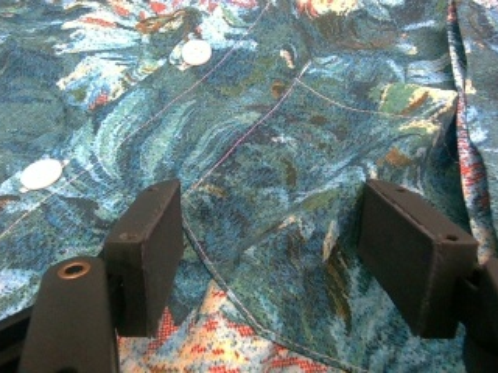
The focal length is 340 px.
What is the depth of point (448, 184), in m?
0.098
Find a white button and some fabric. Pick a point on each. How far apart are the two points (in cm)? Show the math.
White button: at (39, 174), depth ≈ 11.2 cm
Fabric: at (403, 92), depth ≈ 11.8 cm
Difference across the image ≈ 12.7 cm
Depth difference = 11.8 − 11.2 = 0.6 cm
Total distance = √(difference across the image² + depth difference²) = √(12.7² + 0.6²) = 12.7 cm
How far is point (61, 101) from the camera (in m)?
0.135
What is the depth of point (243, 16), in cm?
16.1
